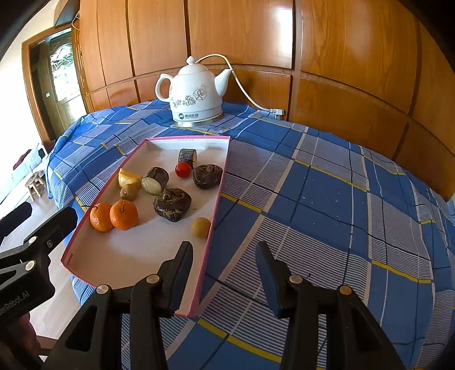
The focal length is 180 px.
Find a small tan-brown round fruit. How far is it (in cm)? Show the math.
Pixel: (201, 225)
Edge pixels: (198, 236), (203, 217)
Span in pixels = √((203 − 198)² + (236 − 217)²) = 20 px
Actual span ≈ 2.3 cm
Depth = focal length × actual span ÷ span in pixels = 180 × 2.3 ÷ 20 = 20.7 cm
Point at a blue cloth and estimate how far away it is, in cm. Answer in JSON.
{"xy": [335, 210], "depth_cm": 23.5}
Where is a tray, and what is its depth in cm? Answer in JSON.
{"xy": [117, 258], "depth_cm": 18.0}
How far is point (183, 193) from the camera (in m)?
0.225
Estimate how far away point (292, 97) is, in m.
0.445
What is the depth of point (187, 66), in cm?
36.7
